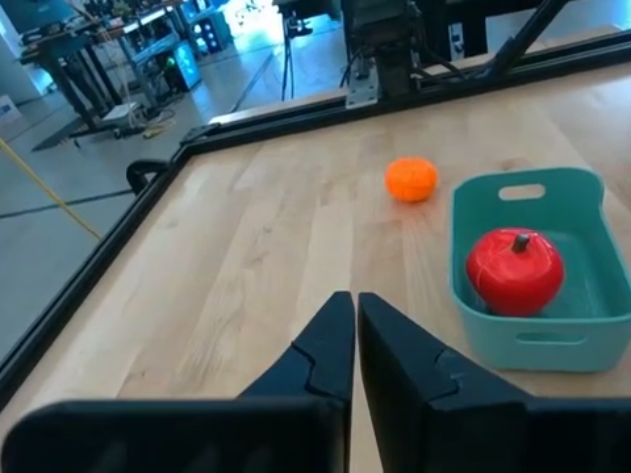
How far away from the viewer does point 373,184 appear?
0.482 m

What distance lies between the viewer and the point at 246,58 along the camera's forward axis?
4654 millimetres

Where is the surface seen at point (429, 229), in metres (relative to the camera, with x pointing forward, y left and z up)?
(0.390, -0.105, 0.007)

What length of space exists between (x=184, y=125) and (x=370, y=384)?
3.536 metres

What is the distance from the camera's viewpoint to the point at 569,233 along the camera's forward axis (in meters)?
0.325

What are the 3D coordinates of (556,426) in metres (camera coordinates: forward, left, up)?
(0.035, -0.020, -0.016)

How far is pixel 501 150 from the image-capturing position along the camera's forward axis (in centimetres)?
46.4

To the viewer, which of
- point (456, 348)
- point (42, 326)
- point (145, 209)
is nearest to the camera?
point (456, 348)

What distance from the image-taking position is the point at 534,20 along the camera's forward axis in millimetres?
549

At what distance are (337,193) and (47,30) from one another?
13.359 feet

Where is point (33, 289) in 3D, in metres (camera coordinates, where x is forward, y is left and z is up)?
(2.042, 1.357, -0.257)

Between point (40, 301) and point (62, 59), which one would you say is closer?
point (40, 301)

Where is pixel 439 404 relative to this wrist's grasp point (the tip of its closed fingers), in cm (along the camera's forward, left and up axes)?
(-5.3, -0.6, -0.2)

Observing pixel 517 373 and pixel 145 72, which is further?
pixel 145 72

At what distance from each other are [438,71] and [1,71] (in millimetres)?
5776

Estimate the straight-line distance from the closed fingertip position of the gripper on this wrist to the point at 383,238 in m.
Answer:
0.295

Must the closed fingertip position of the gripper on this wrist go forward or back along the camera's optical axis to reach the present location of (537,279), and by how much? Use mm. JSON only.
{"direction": "forward", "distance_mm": 141}

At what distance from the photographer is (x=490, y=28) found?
98.4cm

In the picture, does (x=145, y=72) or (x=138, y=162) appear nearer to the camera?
(x=138, y=162)

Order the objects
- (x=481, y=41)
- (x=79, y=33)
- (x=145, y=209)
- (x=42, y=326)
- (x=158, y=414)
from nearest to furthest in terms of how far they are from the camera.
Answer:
(x=158, y=414) → (x=42, y=326) → (x=145, y=209) → (x=481, y=41) → (x=79, y=33)

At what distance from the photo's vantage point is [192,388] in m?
0.318

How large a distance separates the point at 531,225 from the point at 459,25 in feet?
2.592

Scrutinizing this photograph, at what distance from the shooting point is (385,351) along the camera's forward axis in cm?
7.8

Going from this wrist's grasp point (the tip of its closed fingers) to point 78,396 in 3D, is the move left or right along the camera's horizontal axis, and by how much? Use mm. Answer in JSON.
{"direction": "left", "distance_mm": 203}

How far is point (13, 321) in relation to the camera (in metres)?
1.871

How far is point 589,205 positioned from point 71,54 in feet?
14.016

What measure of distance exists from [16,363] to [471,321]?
0.388 metres
